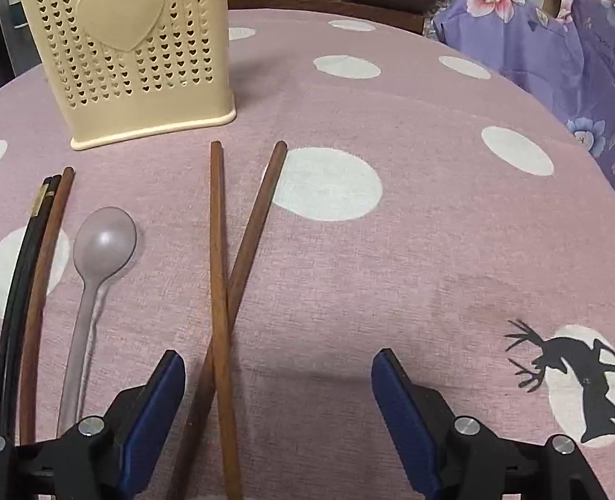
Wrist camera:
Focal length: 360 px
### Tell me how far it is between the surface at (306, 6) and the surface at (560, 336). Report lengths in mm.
My estimate is 743 mm.

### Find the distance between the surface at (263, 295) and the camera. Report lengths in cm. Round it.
Looks like 16 cm.

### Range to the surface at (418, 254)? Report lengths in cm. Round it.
Close to 18 cm.

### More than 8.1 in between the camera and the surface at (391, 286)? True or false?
False.

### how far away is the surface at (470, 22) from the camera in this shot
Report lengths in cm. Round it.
Close to 58 cm.

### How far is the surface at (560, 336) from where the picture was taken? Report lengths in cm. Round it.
Maybe 15 cm.

